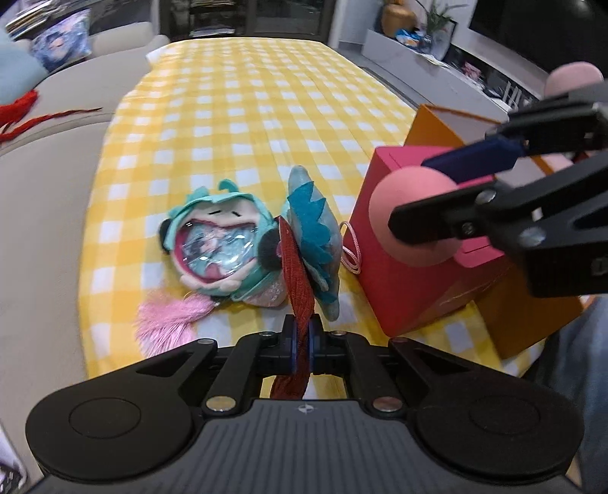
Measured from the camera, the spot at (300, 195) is 14 centimetres away.
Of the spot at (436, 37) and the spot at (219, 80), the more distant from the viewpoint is the spot at (436, 37).
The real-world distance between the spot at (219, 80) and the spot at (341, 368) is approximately 62 centimetres.
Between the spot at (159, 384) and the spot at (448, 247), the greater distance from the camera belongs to the spot at (448, 247).
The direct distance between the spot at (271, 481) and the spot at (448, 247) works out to 12 centimetres.
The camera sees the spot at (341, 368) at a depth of 10 centimetres.
